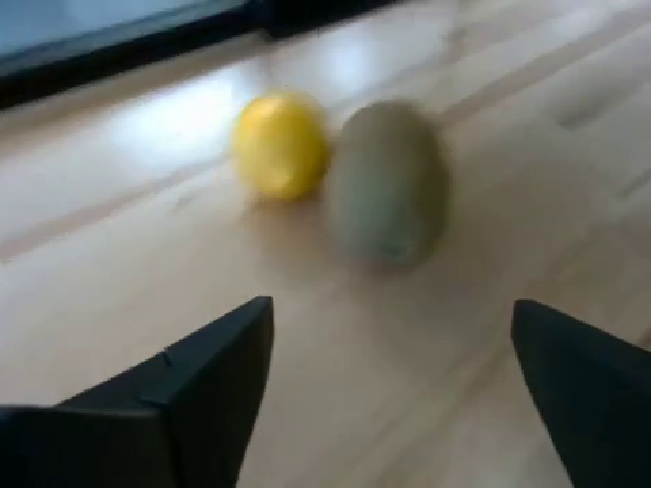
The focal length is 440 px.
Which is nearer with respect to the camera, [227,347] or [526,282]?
[227,347]

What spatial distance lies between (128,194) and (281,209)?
2.76 inches

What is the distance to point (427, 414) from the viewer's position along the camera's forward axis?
15.2 centimetres

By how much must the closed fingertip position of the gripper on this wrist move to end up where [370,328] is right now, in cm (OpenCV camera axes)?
(0.1, 1.3, 6.3)

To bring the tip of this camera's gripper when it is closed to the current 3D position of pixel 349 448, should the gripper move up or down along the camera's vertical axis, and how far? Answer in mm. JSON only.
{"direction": "down", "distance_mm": 48}

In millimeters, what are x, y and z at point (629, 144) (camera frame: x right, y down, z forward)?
(175, -57, 240)

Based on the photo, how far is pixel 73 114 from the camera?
23.6 centimetres

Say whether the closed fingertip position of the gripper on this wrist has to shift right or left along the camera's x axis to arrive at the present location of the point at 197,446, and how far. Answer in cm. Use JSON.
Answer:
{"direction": "left", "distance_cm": 3.7}

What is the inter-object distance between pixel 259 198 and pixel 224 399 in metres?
0.139

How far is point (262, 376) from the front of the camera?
9.8 centimetres

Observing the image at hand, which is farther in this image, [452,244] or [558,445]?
[452,244]

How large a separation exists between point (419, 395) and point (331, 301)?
1.94 inches

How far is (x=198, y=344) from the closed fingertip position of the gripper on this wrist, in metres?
0.049

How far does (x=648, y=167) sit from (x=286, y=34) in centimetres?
23.2

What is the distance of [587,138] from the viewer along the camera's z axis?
24.1cm

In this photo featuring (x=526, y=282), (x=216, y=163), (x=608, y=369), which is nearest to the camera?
(x=608, y=369)

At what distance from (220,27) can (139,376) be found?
267mm

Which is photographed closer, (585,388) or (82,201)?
(585,388)

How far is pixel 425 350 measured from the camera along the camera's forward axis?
0.166 metres

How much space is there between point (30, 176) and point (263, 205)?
0.108 meters

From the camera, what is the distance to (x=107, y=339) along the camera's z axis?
0.165 meters

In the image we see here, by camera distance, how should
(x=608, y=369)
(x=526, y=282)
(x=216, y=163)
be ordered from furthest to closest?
(x=216, y=163)
(x=526, y=282)
(x=608, y=369)

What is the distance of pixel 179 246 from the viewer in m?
0.190

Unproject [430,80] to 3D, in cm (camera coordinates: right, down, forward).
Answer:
(6.5, -10.0, 26.7)

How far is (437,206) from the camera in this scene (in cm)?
16.5

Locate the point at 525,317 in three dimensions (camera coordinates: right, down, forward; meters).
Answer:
(0.044, 0.016, 0.094)

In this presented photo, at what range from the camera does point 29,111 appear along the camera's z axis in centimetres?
23.6
